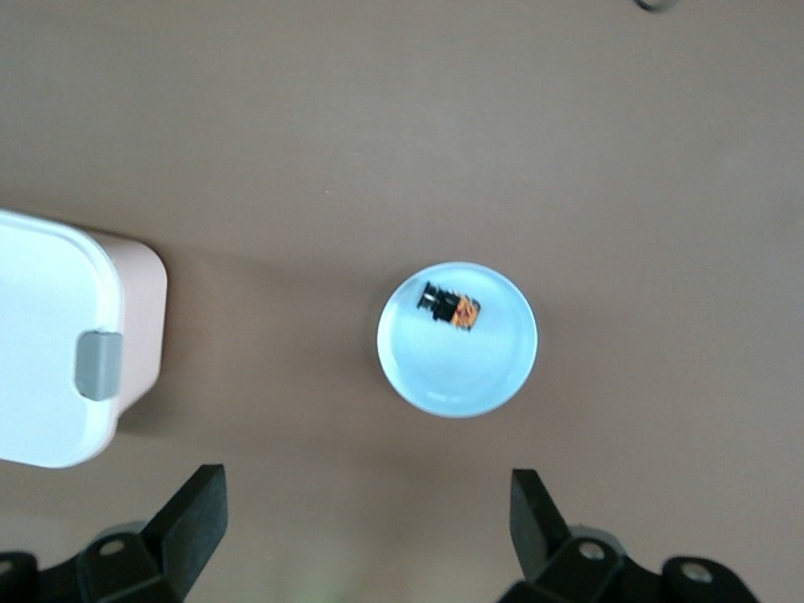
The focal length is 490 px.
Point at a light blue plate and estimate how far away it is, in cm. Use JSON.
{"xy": [450, 371], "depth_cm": 58.4}
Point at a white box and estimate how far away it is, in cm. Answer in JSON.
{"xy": [82, 294], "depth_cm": 42.5}
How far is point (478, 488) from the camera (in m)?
0.61
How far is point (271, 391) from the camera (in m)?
0.61
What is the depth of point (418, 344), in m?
0.58
